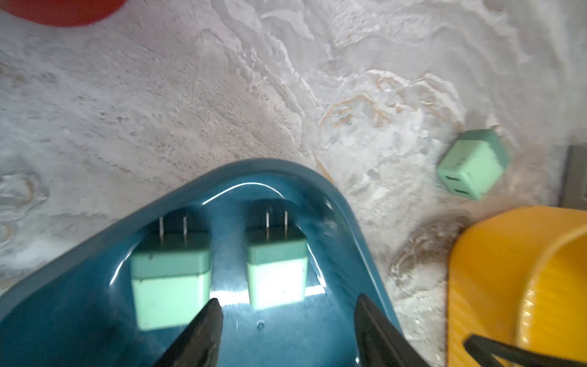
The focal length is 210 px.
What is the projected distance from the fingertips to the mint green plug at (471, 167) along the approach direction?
9.6 centimetres
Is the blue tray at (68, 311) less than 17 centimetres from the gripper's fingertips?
Yes
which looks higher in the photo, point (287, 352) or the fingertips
The fingertips
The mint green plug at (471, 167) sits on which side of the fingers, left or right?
Right
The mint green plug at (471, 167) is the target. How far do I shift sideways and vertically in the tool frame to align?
15.2 centimetres right, then 2.5 centimetres up
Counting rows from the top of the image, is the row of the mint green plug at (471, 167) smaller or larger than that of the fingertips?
Smaller
